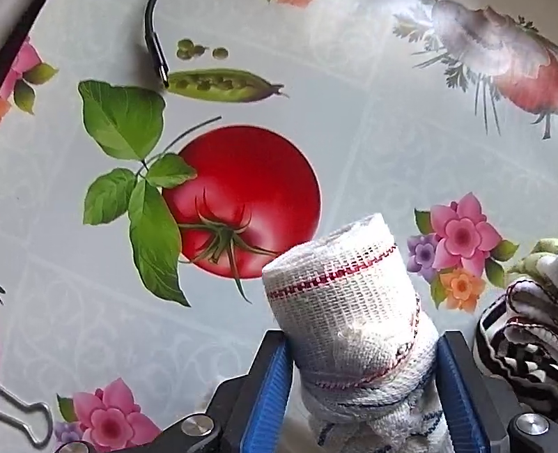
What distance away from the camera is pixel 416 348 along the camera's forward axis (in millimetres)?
108

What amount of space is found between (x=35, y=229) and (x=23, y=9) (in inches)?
5.91

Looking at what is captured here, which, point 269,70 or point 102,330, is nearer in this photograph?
point 102,330

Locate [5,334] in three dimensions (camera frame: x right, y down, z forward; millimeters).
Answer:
(-128, 47, 163)

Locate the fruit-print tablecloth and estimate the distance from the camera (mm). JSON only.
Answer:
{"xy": [398, 129], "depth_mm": 199}

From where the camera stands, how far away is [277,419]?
97 mm

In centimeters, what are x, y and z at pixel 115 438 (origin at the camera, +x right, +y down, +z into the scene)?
(-7.5, 8.9, 16.1)

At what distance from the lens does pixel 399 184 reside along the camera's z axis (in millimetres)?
194

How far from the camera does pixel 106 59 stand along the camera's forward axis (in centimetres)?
18.9

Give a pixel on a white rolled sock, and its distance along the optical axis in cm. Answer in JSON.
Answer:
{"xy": [341, 282], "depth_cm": 10.9}

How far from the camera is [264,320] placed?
177 millimetres

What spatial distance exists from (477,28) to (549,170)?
0.097 meters

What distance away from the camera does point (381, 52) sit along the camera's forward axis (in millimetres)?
207

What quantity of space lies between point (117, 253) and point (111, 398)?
62 mm

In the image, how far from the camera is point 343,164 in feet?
0.634

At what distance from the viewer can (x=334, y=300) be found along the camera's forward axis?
0.108 m

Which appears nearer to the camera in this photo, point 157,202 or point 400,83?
point 157,202

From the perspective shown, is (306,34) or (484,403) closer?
(484,403)

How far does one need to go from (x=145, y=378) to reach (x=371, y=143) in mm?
146
